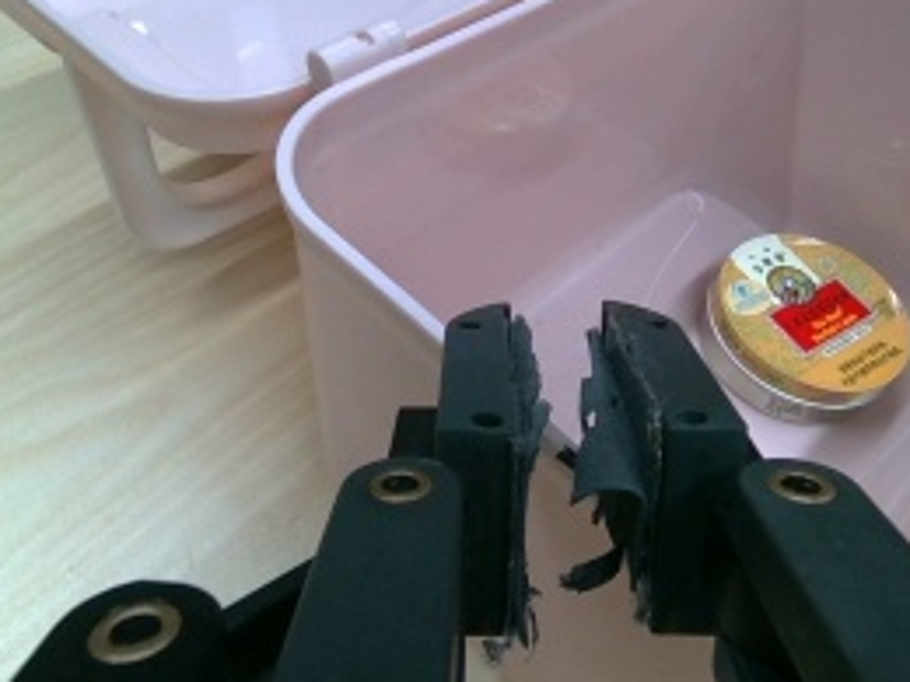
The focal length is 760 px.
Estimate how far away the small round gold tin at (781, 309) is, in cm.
26.0
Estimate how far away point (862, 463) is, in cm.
25.9
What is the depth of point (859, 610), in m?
0.06
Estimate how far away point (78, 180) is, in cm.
28.9
